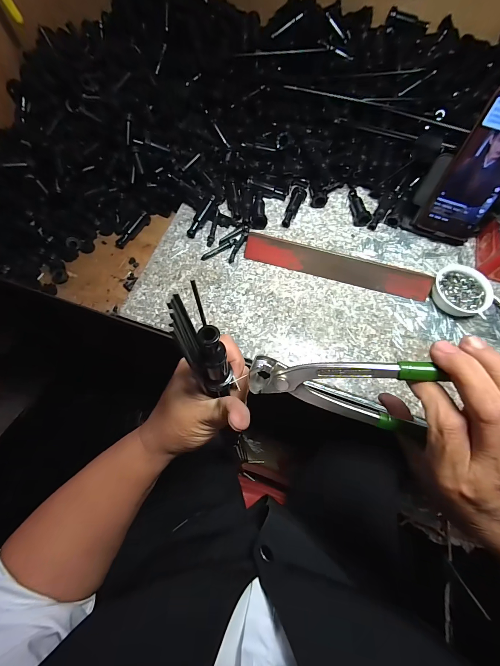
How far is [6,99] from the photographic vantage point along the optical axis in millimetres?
408

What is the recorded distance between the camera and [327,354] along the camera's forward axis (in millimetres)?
374

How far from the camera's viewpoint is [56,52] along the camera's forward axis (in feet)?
1.38

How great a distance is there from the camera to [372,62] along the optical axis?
1.493 ft

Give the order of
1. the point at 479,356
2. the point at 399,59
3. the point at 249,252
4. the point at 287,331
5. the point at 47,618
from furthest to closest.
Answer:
1. the point at 399,59
2. the point at 249,252
3. the point at 287,331
4. the point at 47,618
5. the point at 479,356

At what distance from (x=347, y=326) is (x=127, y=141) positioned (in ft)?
1.40

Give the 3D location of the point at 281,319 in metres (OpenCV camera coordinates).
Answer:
(0.042, -0.018, 0.391)

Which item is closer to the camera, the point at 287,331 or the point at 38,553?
the point at 38,553

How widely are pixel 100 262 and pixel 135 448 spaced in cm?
31.9

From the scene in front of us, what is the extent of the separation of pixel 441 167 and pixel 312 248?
0.21 meters

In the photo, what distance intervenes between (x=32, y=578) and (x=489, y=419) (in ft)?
1.14

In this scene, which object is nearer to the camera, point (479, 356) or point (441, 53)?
point (479, 356)

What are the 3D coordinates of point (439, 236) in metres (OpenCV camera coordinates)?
(0.288, -0.147, 0.447)

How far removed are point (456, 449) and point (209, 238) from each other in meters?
0.38

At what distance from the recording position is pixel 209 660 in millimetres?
170

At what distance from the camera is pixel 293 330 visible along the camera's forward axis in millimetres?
386

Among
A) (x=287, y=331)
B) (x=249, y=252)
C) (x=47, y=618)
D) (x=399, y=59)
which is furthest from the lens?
(x=399, y=59)

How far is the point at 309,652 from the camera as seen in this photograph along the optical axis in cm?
18.8

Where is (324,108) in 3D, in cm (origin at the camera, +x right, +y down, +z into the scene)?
(12.0, -36.5, 47.7)

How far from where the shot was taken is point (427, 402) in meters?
0.18

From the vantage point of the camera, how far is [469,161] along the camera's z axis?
0.38 meters

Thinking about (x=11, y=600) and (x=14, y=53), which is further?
(x=14, y=53)

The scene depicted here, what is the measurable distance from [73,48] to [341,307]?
54.3 centimetres
